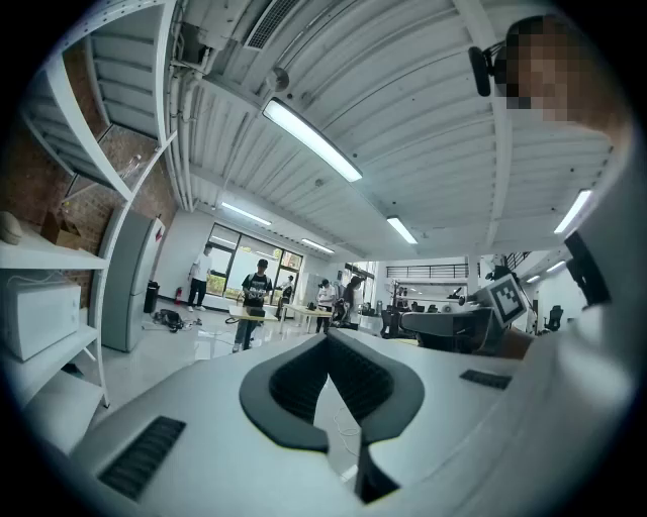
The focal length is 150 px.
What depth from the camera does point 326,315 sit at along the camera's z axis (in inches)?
124.36

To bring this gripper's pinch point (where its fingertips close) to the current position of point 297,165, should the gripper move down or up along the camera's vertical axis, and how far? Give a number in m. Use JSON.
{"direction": "up", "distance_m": 1.371}

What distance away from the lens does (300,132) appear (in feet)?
3.604

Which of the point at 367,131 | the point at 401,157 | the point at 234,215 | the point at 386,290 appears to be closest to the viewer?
the point at 367,131

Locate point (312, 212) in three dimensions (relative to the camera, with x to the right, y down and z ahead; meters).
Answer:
(-0.277, -0.961, 3.233)

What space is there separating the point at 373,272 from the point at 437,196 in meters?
3.775

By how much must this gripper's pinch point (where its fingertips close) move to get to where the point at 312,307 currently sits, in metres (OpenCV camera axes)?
(-0.307, 1.147, 3.348)

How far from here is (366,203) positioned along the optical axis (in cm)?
257.2

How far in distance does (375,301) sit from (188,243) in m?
5.934

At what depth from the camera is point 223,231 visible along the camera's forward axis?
411.5cm

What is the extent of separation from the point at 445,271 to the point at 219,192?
6618 mm

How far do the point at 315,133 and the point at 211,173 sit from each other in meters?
2.353

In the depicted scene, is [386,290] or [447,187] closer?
[447,187]

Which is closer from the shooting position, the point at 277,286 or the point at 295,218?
the point at 295,218

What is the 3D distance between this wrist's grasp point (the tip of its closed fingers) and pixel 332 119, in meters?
1.859

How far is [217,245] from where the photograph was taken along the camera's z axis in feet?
13.088

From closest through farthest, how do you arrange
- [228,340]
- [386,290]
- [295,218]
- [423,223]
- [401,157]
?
[401,157]
[228,340]
[423,223]
[295,218]
[386,290]

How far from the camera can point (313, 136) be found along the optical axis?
1130mm

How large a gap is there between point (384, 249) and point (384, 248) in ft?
0.290

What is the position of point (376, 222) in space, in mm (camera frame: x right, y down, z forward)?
(1099, -734, 3151)

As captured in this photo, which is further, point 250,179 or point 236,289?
point 236,289

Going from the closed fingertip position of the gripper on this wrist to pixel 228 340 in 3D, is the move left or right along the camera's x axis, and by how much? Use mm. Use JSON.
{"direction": "left", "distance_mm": 1652}

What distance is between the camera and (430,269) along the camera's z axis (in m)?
4.425

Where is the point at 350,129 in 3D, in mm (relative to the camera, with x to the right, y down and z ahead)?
(262, -1355, 1335)

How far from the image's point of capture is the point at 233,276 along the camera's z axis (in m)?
4.238

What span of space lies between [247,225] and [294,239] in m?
1.665

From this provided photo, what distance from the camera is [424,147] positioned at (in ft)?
4.312
